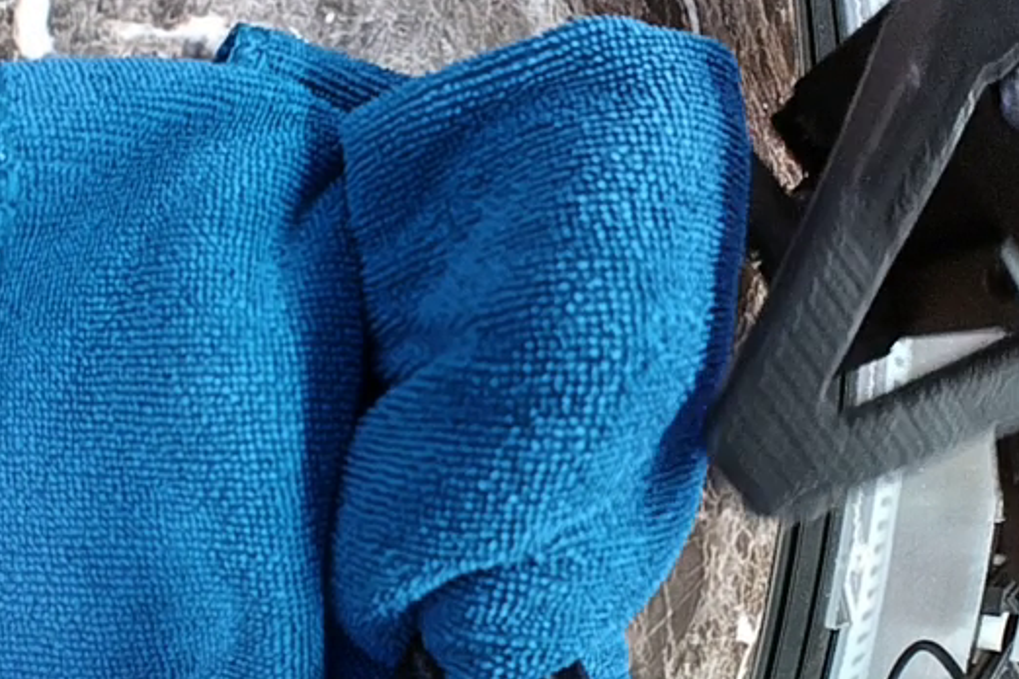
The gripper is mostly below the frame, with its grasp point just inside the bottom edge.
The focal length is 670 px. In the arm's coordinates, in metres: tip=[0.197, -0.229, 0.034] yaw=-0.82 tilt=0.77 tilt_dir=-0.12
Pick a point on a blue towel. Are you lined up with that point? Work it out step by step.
Blue towel: at (325, 354)
Where the gripper would land if it went straight down: (488, 657)
Offset right in the picture ≈ -0.019 m
Offset up in the picture ≈ 0.047 m
Picture right, in the arm's axes = (cos(yaw), sin(yaw)) = (cos(-0.82), sin(-0.82)) = (0.682, -0.731)
Picture up, in the arm's axes = (-sin(yaw), cos(yaw)) = (0.731, 0.682)
Move = offset right × picture right + offset up × picture up = -0.019 × (0.682, -0.731) + 0.047 × (0.731, 0.682) = (0.021, 0.046) m
Goal = tip + move = (0.197, -0.229) + (0.021, 0.046) = (0.218, -0.183) m
Length of the move = √(0.021² + 0.046²) = 0.051 m
Lined up (within 0.02 m)? 0.051 ≥ 0.02, so no
